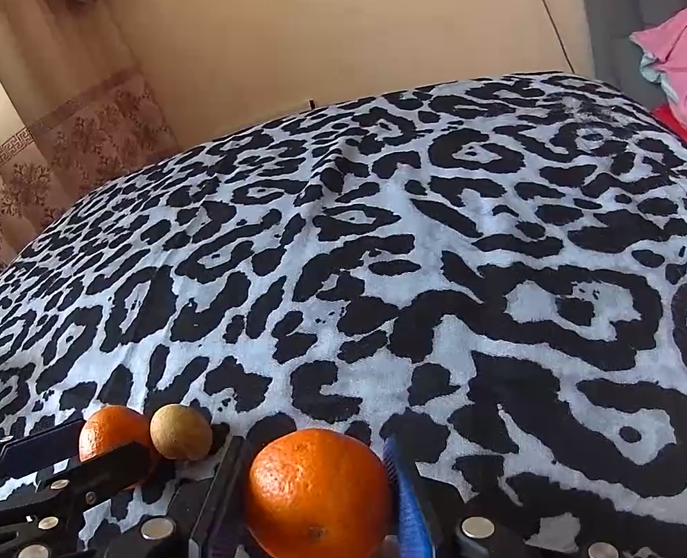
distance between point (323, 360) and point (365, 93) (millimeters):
1509
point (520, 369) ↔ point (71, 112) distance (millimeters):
1429
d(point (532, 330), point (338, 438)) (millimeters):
114
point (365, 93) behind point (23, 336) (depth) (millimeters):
1201
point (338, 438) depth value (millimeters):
101
